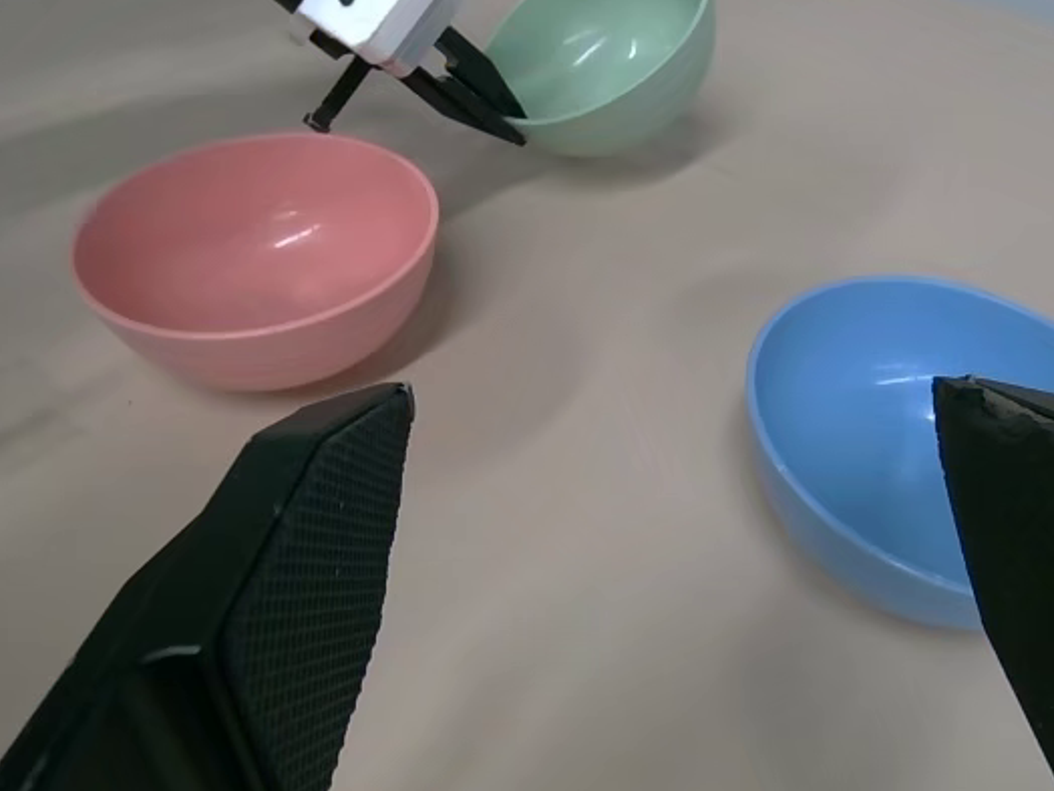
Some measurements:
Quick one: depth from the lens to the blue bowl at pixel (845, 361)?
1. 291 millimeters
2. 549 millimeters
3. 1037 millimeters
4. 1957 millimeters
1
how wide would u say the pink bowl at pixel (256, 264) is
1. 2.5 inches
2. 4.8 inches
2
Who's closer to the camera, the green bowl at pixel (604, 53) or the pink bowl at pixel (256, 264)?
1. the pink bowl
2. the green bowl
1
